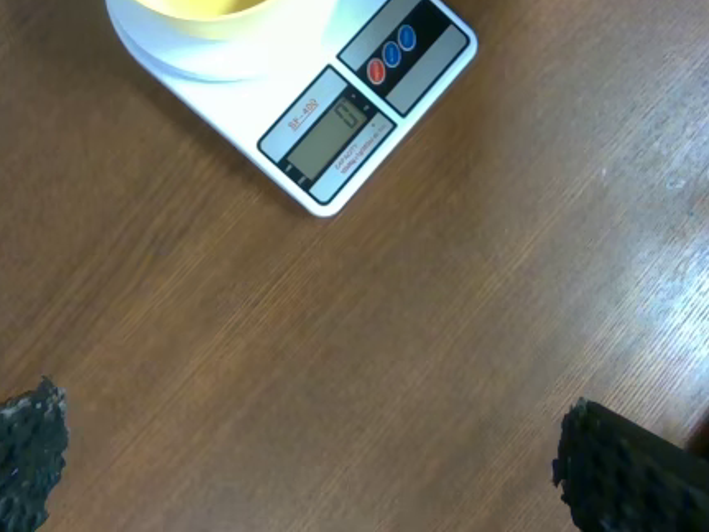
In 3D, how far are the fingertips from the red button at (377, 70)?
267mm
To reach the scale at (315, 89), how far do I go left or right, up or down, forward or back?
Left 3mm, up 11mm, forward 254mm
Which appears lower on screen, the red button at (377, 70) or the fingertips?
The fingertips
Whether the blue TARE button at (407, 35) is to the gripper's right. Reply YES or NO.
YES
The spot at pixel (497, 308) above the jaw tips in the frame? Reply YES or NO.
YES
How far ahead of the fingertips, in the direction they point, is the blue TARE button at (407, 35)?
277mm
